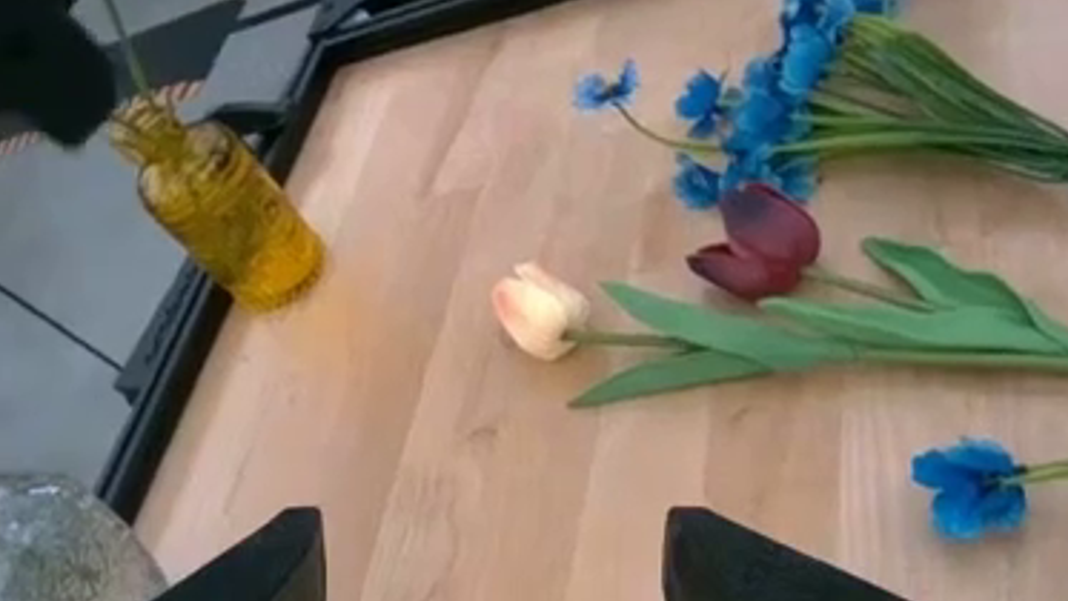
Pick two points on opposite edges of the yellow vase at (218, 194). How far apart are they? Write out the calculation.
True span ~ 6.4 cm
Endpoints: (172, 239), (257, 157)
Span in the image = sqrt((257 - 172)**2 + (239 - 157)**2) = 118 px
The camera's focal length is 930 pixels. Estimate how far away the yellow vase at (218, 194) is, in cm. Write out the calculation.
Depth = focal length * true span / span in the image = 930 * 6.4 / 118 = 50.4 cm
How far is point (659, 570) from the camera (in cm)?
34.0
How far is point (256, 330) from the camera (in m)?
0.542
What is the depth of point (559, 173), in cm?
49.1
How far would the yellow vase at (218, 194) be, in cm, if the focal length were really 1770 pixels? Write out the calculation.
Depth = focal length * true span / span in the image = 1770 * 6.4 / 118 = 96.0 cm
